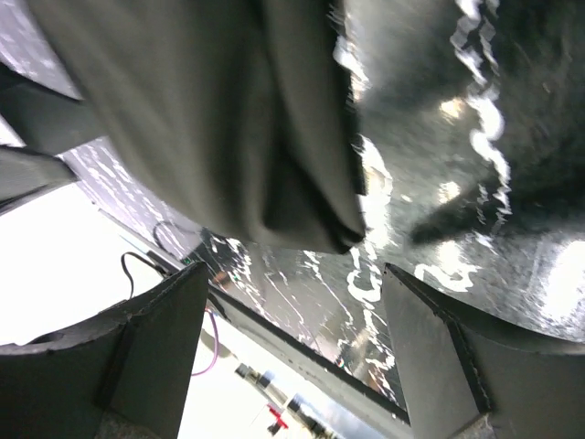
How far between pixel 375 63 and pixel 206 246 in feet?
0.980

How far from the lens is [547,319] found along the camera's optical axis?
12.3 centimetres

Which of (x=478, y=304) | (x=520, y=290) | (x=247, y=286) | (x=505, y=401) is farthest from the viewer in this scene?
(x=247, y=286)

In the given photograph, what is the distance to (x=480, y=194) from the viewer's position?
105 mm

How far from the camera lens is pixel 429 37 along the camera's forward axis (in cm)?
8.3

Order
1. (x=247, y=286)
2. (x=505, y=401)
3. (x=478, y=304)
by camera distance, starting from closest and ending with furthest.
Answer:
(x=505, y=401)
(x=478, y=304)
(x=247, y=286)

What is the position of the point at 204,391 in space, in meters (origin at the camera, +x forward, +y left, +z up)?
(2.208, 0.570, -1.045)

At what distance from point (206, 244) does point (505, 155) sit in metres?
0.306

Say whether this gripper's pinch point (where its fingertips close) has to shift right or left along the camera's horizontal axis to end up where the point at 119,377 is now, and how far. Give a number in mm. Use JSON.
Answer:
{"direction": "left", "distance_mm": 36}

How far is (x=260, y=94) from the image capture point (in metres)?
0.126

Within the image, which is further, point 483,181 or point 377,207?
point 377,207

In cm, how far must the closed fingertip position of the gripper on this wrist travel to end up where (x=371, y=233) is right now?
3.8

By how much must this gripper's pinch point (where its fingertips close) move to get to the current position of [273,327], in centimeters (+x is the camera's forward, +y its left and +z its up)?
(29.9, 2.6, -11.1)

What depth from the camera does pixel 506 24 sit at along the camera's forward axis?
7.1cm

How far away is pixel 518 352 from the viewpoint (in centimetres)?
5.7

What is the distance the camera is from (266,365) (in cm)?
73.8

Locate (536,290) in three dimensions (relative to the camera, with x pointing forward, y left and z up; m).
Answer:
(0.117, -0.079, -0.022)

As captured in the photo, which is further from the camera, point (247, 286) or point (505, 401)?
point (247, 286)

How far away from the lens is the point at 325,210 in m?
0.153

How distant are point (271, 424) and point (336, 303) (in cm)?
220.4

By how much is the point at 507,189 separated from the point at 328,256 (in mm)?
112

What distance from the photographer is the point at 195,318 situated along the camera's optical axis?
13.1 centimetres

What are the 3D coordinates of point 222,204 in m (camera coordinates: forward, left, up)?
(0.163, 0.033, 0.009)

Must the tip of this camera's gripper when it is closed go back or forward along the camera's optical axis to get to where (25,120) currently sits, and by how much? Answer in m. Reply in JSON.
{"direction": "forward", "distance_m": 0.100}

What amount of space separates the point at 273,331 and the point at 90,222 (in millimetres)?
534

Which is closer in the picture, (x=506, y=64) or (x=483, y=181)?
(x=506, y=64)

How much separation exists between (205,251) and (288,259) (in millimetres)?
167
